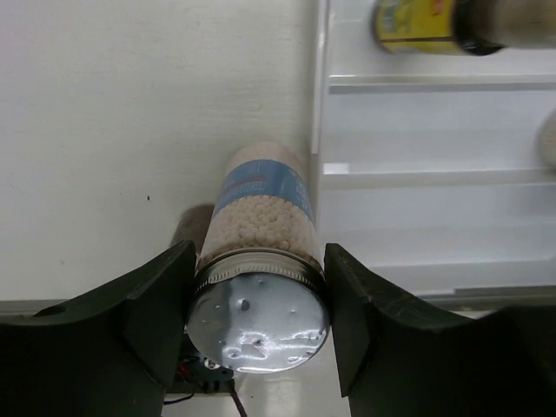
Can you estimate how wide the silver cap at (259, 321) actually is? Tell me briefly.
The true width of the silver cap at (259, 321) is 48 millimetres.
